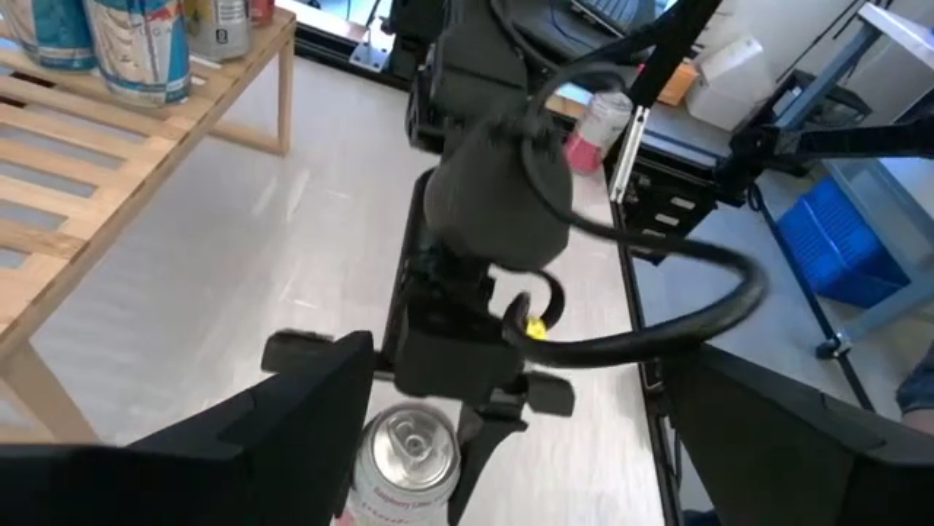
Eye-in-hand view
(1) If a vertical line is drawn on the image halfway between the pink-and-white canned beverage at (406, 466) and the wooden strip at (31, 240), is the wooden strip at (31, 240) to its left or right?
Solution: left
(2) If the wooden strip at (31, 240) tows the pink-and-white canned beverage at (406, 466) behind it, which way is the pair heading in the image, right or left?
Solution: left
